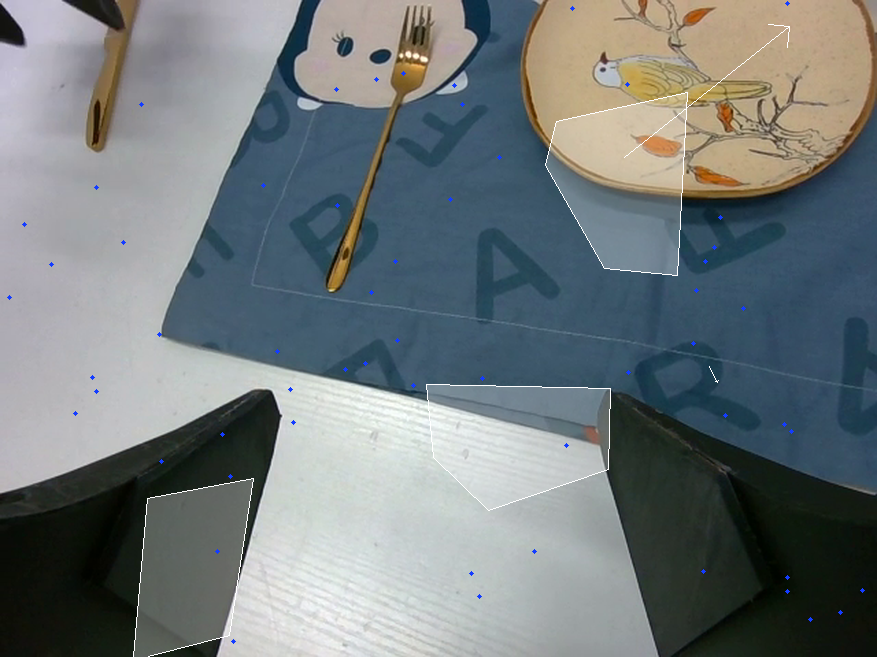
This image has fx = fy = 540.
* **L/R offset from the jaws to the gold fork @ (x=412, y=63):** Left by 2 centimetres.
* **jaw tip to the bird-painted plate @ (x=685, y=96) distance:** 28 centimetres.
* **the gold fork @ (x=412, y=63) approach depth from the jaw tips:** 30 centimetres.
